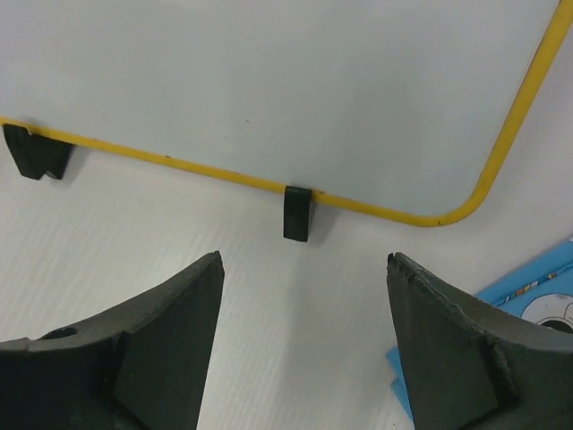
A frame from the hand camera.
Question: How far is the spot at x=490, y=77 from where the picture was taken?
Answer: 13.3 cm.

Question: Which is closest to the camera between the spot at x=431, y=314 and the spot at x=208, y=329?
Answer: The spot at x=431, y=314.

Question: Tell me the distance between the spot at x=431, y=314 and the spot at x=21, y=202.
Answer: 24.6 cm.

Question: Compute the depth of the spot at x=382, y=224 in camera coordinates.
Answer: 21.4 cm.

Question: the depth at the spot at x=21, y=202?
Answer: 24.0 cm.

